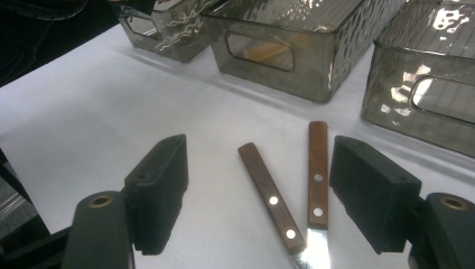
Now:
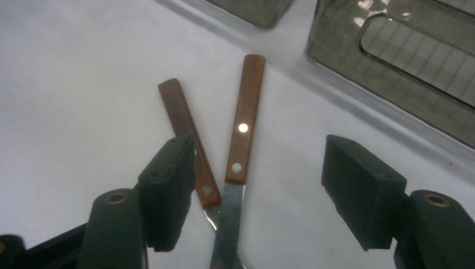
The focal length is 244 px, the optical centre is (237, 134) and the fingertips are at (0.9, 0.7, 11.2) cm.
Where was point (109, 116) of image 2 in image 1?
[195, 175]
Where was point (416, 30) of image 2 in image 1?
[464, 84]
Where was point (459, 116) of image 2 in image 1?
out of view
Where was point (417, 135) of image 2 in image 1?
out of view
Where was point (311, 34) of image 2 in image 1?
[366, 100]
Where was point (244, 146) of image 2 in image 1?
[321, 193]
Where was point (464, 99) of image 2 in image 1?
out of view
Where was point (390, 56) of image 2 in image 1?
[444, 109]
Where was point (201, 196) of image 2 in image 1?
[286, 241]
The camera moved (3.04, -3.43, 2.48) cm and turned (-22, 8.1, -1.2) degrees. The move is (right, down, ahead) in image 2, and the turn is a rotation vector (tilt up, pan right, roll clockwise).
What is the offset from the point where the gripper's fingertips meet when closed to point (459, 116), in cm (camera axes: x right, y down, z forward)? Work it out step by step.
In image 1: out of view, so can't triangulate
Depth by eye ≈ 14.4 cm
Right of the camera ≈ 13.3 cm
Down from the camera ≈ -1.1 cm
From the fingertips = (right, down, depth) - fingertips = (13.3, -1.1, 14.4) - (0.9, 0.7, 11.2) = (12.4, -1.8, 3.2) cm
Is that point where the fingertips would close? no
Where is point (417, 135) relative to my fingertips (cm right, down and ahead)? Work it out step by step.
In image 1: out of view, so can't triangulate
Depth by eye ≈ 16.6 cm
Right of the camera ≈ 12.4 cm
Down from the camera ≈ 0.0 cm
From the fingertips = (right, down, depth) - fingertips = (12.4, 0.0, 16.6) - (0.9, 0.7, 11.2) = (11.5, -0.7, 5.4) cm
Is that point where the fingertips would close? no
